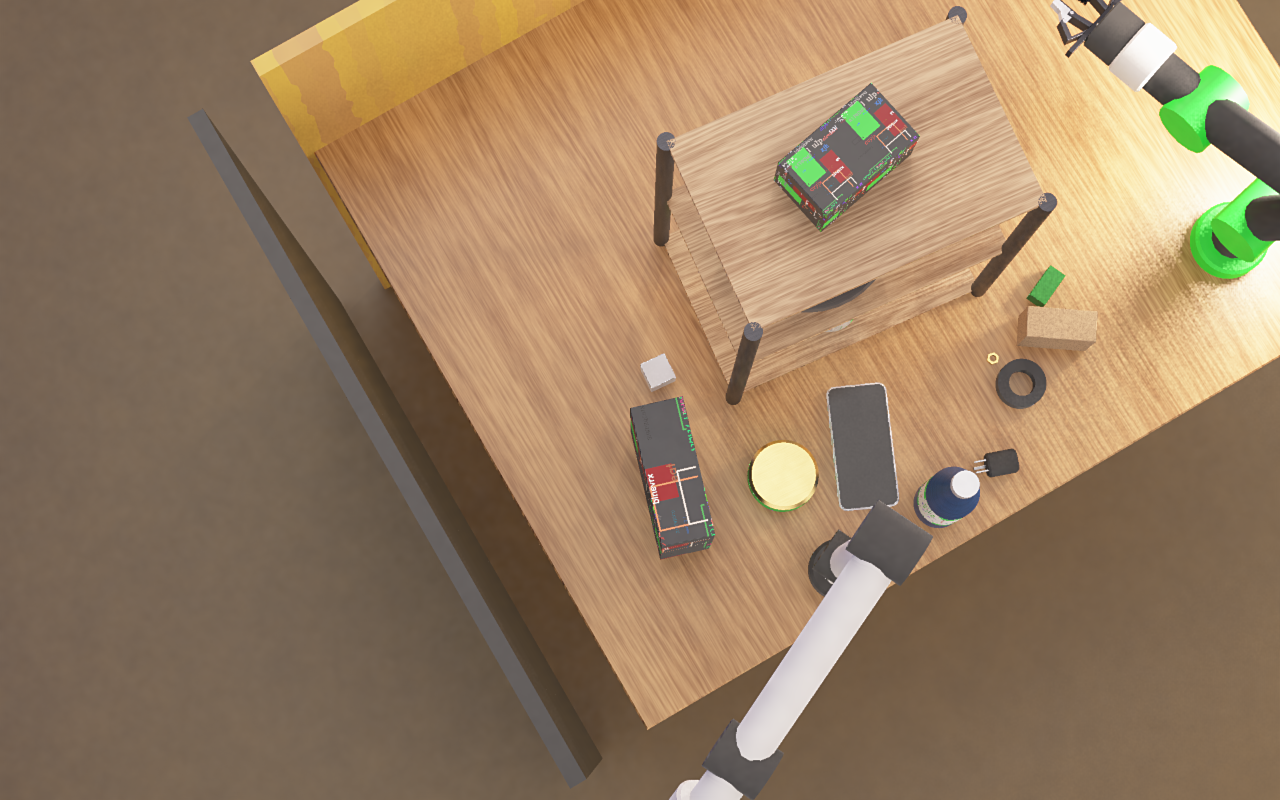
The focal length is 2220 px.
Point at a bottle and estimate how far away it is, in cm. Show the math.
Position in the image: (947, 497)
Edges: (933, 475), (961, 518)
Size in the image = √((961 − 933)² + (518 − 475)²) = 51 px
Physical size ≈ 5.9 cm
Depth = focal length × physical size ÷ size in the image = 2220 × 5.9 ÷ 51 = 256.8 cm
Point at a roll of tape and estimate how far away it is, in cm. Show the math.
Position in the image: (1031, 372)
Edges: (1003, 401), (1038, 366)
Size in the image = √((1038 − 1003)² + (401 − 366)²) = 49 px
Physical size ≈ 6.0 cm
Depth = focal length × physical size ÷ size in the image = 2220 × 6.0 ÷ 49 = 271.8 cm
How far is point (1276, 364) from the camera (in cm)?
360.4
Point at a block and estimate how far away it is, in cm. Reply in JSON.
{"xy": [657, 372], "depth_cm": 268.7}
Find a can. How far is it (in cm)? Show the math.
Position in the image: (783, 475)
Edges: (751, 460), (814, 491)
Size in the image = √((814 − 751)² + (491 − 460)²) = 70 px
Physical size ≈ 8.4 cm
Depth = focal length × physical size ÷ size in the image = 2220 × 8.4 ÷ 70 = 266.4 cm
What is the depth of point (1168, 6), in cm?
278.6
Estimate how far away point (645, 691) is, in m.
2.665
